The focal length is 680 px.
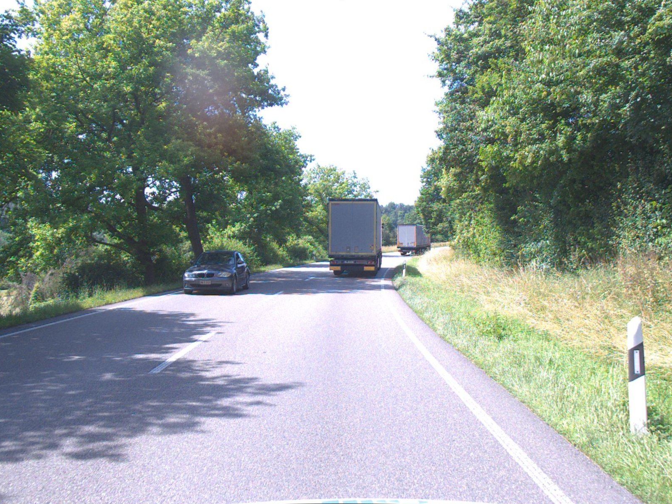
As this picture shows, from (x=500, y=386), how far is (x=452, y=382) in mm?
555

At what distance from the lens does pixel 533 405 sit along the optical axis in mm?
6885

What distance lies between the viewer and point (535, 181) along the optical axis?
21015mm

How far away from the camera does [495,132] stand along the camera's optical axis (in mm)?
20159

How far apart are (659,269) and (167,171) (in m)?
16.9

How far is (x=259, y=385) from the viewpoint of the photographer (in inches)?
302

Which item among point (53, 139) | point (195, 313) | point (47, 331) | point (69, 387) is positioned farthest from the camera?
point (53, 139)

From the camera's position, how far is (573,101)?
51.4 feet

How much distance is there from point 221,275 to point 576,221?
38.1 feet

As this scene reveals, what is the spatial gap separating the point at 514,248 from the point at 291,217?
99.7ft

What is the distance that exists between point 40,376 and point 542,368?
6.00 meters

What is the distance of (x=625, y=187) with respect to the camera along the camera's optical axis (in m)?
15.3

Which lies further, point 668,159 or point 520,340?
point 668,159

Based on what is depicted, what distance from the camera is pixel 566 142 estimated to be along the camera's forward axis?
1638 centimetres

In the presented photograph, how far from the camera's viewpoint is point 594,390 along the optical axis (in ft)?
21.1

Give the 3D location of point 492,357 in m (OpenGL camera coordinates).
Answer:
(2.14, -1.38, -9.32)

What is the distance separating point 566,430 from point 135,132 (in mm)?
22895

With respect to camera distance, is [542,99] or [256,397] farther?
[542,99]

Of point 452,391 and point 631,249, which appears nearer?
point 452,391

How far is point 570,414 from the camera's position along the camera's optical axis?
20.3ft

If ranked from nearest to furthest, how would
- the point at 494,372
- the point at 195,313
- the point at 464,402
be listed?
the point at 464,402 → the point at 494,372 → the point at 195,313

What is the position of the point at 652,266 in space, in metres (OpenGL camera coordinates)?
(5.98, -0.26, -12.75)

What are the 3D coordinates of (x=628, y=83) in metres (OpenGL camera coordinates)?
(5.77, 3.17, -13.32)
